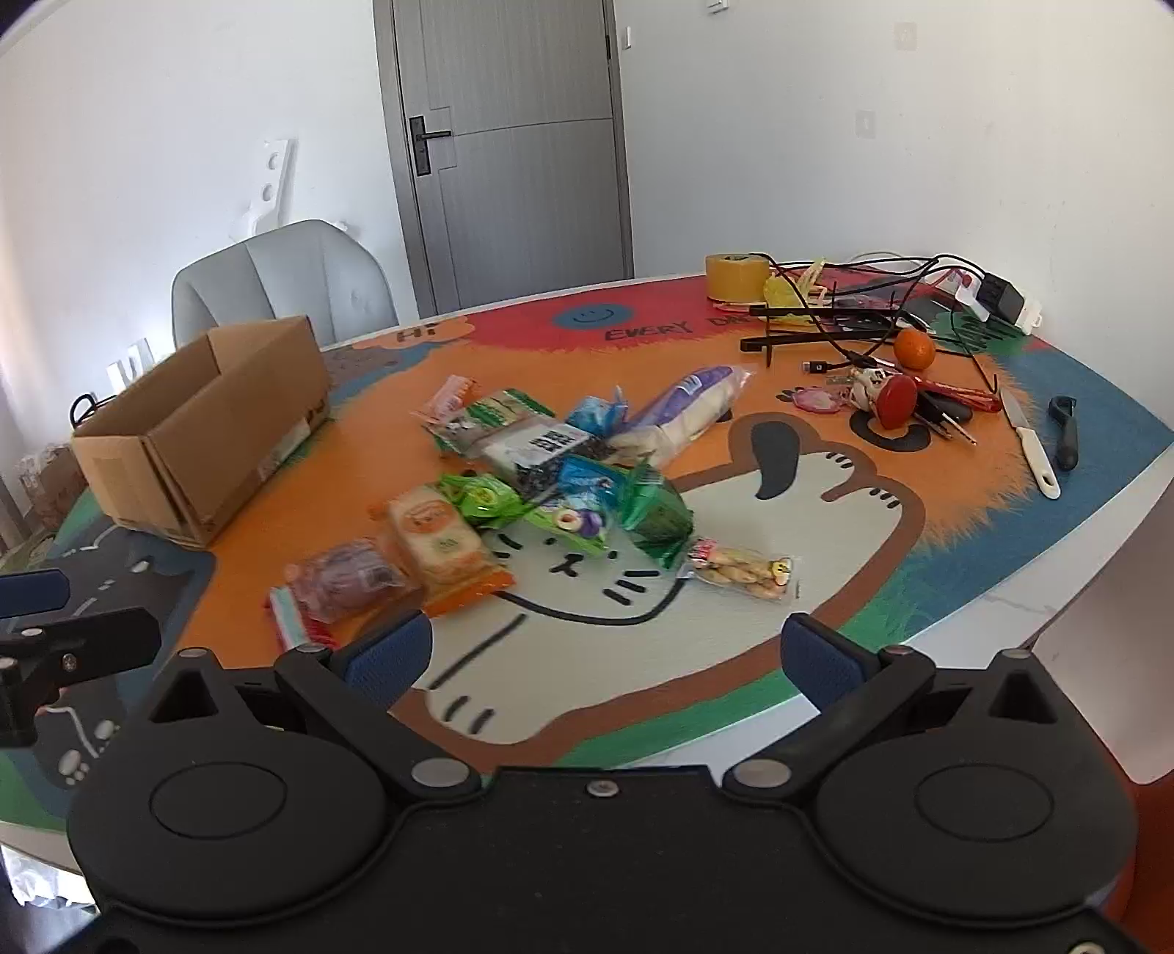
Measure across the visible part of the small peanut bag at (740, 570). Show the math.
Real span ≈ 5.0 cm
Endpoints: (688, 558), (788, 582)
Apparent span = sqrt((788 - 688)^2 + (582 - 558)^2) = 103 px
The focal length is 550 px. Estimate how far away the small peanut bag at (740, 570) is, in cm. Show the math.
Distance from the camera = focal length * real span / apparent span = 550 * 5.0 / 103 = 26.7 cm
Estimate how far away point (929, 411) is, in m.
0.37
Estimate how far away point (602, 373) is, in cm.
47.8
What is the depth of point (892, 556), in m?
0.27
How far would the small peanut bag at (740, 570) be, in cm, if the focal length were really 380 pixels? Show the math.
Distance from the camera = focal length * real span / apparent span = 380 * 5.0 / 103 = 18.4 cm
